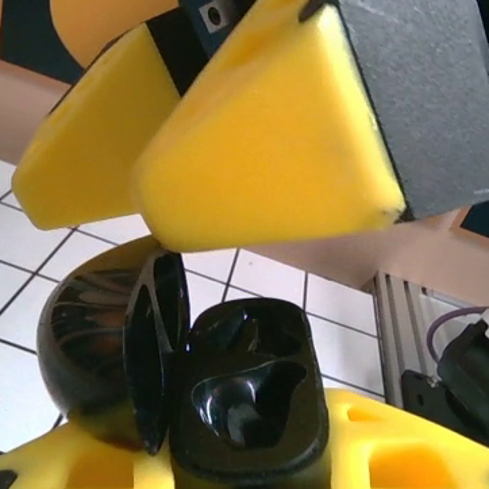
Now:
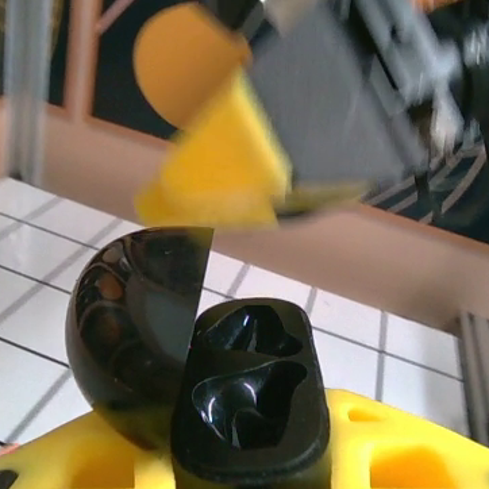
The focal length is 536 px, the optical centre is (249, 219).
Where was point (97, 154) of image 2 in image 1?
[6, 101]
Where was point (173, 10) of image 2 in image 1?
out of view
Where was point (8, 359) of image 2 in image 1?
out of view
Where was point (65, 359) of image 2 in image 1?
out of view
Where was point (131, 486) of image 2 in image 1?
on the gripper
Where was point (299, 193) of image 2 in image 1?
moved
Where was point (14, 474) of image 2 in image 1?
on the gripper
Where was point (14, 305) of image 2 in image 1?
out of view
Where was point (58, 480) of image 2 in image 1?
on the gripper
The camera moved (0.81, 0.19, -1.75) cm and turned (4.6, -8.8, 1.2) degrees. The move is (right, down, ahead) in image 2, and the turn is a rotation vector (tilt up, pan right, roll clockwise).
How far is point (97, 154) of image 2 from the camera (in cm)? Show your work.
In image 1: (6, 101)
Lens distortion: small
Without the rotation = (6, 101) rotated by (-4.6, 8.8, -1.2) degrees = (100, 155)
Disparity in x = 100 - 97 = 3 px, too small to triangulate
Estimated depth ≈ 84.9 cm
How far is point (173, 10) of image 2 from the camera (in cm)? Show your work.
In image 1: out of view, so can't triangulate
Estimated depth ≈ 73.2 cm
